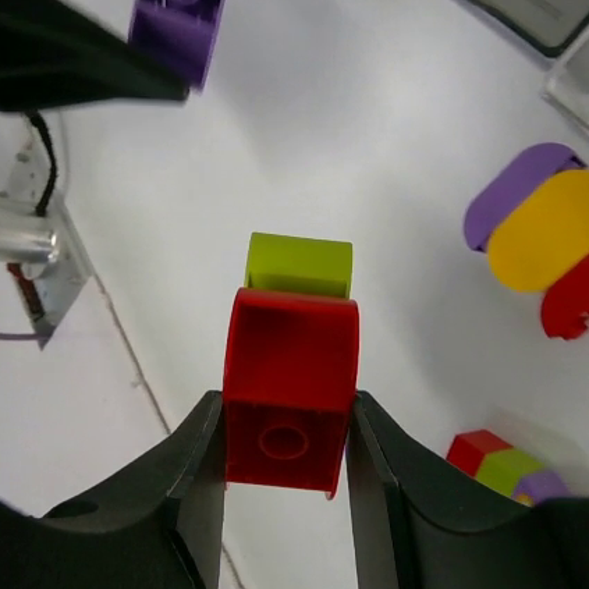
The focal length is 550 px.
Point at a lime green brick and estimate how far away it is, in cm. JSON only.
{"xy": [283, 262], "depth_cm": 16.4}
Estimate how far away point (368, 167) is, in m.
0.347
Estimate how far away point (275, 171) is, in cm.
39.5
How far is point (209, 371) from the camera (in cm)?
44.0
